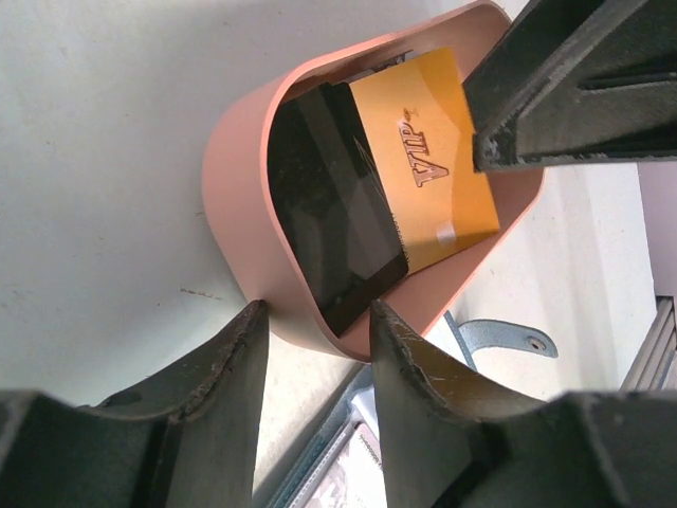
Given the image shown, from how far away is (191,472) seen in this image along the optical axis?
2.38 inches

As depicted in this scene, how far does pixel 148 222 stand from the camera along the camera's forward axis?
139mm

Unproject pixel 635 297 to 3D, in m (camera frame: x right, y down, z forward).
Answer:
(0.335, 0.050, 0.521)

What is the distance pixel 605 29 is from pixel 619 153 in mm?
36

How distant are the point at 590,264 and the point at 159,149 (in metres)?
0.40

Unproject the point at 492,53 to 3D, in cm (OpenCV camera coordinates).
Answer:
(6.3, -8.3, 18.9)

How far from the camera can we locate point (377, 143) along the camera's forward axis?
0.619 feet

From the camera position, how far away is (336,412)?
7.39 inches

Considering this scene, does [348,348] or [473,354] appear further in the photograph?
[473,354]

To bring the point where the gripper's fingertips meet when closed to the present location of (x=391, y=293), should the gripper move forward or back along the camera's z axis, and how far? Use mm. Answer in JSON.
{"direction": "forward", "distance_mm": 45}

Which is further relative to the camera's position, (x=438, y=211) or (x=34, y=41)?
(x=438, y=211)

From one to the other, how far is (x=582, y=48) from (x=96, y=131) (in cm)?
14.3

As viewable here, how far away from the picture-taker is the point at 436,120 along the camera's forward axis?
0.19 metres

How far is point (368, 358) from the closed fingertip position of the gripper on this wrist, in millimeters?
23

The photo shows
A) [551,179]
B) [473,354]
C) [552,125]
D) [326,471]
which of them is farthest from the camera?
[551,179]

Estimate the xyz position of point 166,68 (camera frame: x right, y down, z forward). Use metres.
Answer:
(-0.056, -0.060, 0.145)

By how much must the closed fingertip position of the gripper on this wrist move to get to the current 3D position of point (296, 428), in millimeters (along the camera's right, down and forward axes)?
(-10, 50, 27)

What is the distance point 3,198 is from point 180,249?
0.163 feet

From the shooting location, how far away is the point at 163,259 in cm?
14.2

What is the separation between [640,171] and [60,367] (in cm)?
69.4

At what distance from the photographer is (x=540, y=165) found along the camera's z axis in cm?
14.7

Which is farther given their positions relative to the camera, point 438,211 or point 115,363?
point 438,211

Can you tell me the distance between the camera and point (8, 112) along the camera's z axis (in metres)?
0.12

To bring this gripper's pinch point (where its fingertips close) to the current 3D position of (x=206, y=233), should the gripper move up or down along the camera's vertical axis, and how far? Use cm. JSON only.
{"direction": "up", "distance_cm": 2.5}

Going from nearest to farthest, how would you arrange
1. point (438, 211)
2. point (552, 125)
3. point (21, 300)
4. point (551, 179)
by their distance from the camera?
point (21, 300)
point (552, 125)
point (438, 211)
point (551, 179)

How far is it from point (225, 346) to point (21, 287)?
6.1 cm

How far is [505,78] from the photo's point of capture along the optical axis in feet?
0.63
